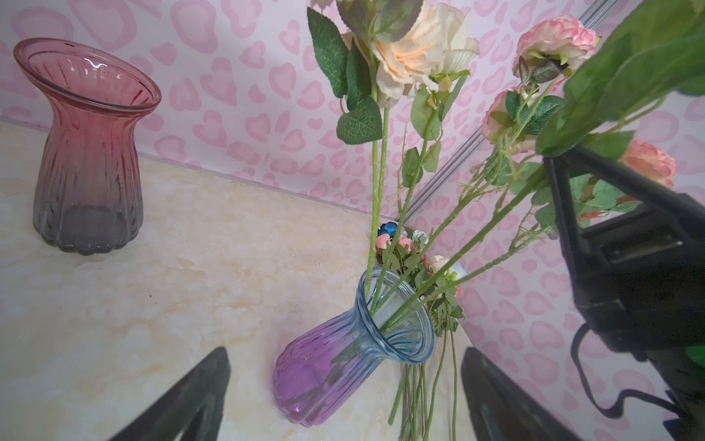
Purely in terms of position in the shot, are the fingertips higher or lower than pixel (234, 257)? In the shot, the fingertips appear lower than pixel (234, 257).
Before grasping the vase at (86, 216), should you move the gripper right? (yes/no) No
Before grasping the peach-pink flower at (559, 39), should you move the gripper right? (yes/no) Yes
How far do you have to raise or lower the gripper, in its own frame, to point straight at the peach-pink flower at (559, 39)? You'd move 5.1 inches up.
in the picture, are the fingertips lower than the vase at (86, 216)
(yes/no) Yes.
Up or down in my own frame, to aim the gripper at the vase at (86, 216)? Shift down.
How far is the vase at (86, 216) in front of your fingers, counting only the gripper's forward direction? Around 8.2 inches forward.
